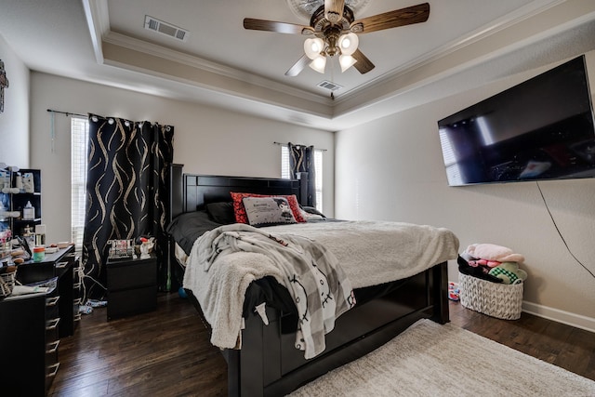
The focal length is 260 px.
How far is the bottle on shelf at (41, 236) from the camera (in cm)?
207.4
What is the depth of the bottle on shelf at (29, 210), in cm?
203.1
